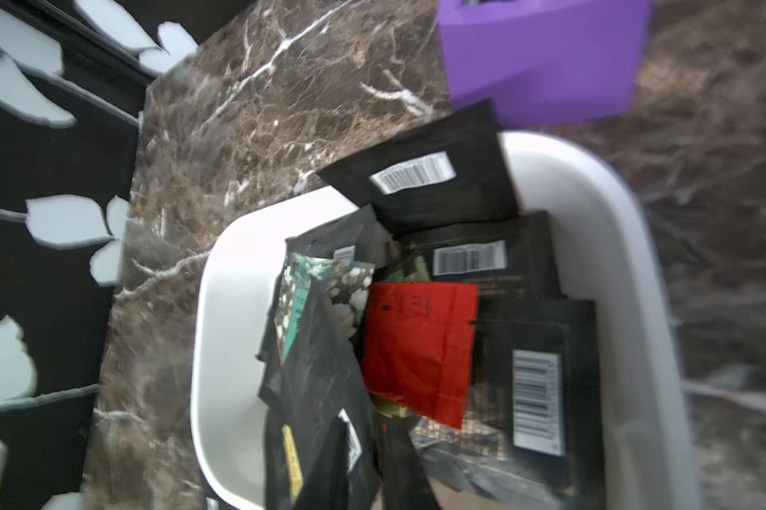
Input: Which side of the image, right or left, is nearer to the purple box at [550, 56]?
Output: right
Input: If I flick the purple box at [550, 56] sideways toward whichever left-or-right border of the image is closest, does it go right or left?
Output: right
